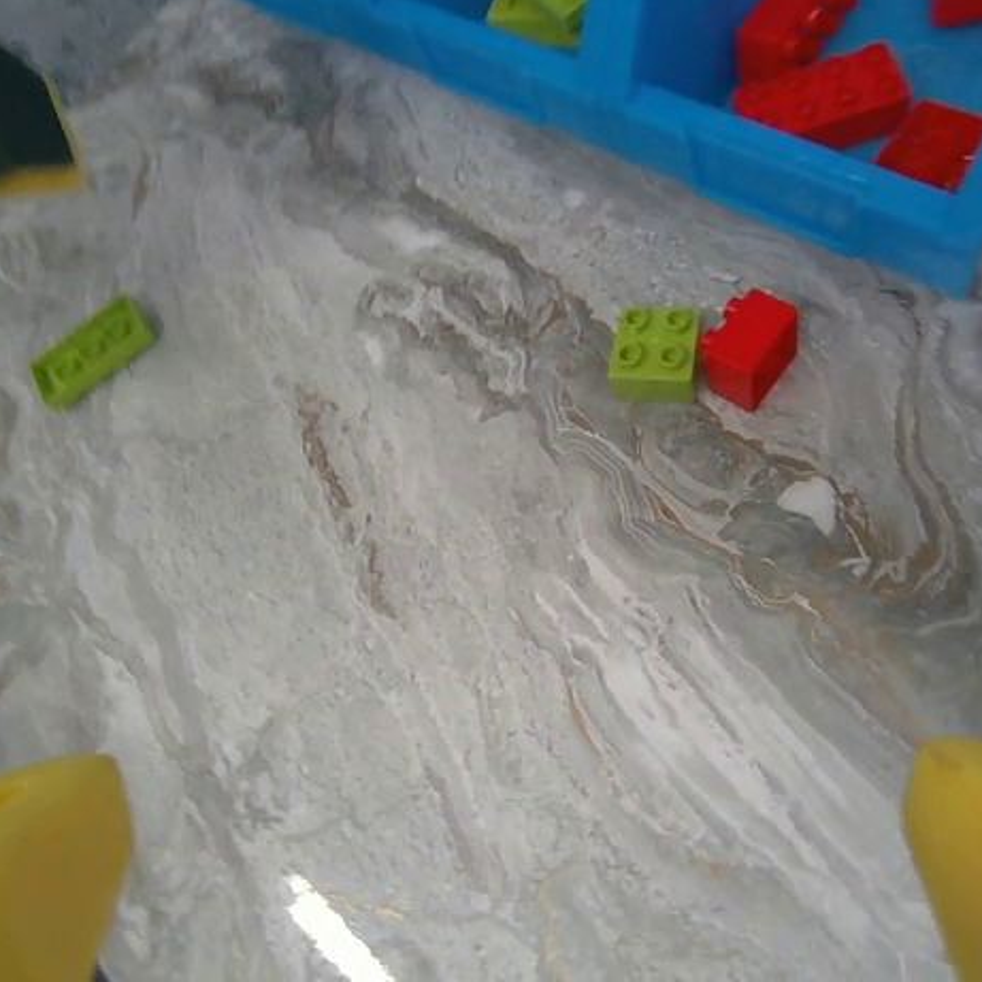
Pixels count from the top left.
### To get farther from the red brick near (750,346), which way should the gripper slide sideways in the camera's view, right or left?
left

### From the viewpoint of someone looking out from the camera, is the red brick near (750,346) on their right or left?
right

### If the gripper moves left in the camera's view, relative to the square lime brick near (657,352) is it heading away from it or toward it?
away from it

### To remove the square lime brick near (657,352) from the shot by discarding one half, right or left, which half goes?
right

